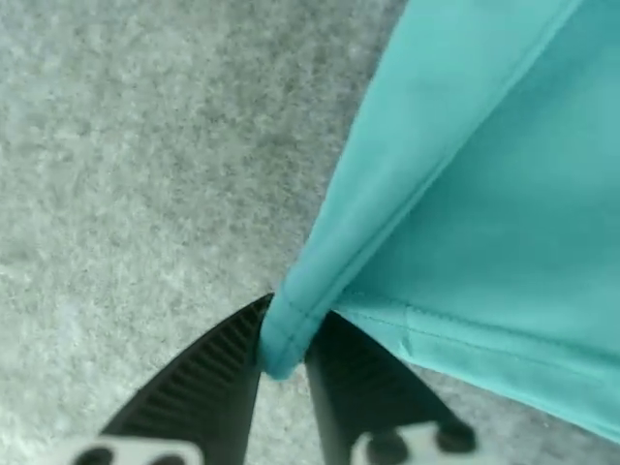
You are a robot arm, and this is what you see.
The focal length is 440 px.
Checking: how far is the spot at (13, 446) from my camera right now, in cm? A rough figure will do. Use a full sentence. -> The spot at (13, 446) is at a depth of 21 centimetres.
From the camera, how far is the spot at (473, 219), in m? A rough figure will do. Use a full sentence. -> Looking through the camera, the spot at (473, 219) is about 0.11 metres away.
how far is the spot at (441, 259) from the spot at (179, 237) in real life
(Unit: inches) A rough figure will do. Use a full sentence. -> The vector from the spot at (179, 237) to the spot at (441, 259) has a length of 3 inches.
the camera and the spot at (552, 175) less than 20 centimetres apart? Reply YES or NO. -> YES
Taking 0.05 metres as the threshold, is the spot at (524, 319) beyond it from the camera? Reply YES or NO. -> YES
